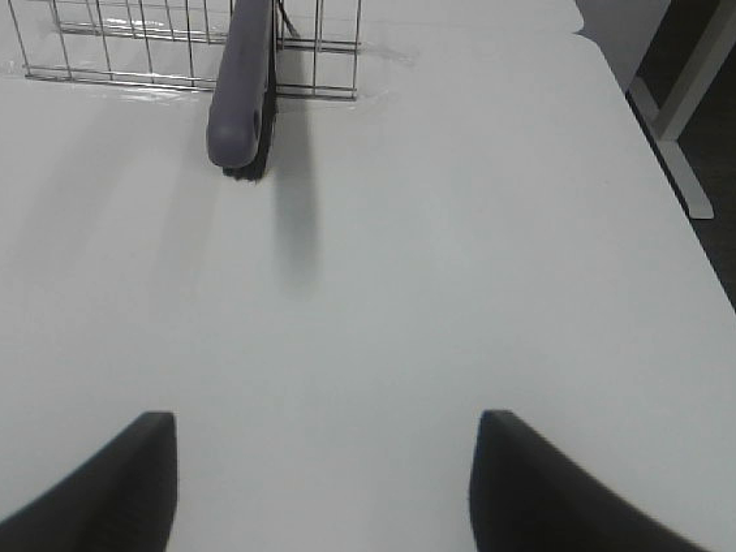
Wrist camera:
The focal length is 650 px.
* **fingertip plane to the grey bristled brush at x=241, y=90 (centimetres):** 29.5
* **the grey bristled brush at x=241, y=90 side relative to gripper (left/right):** left
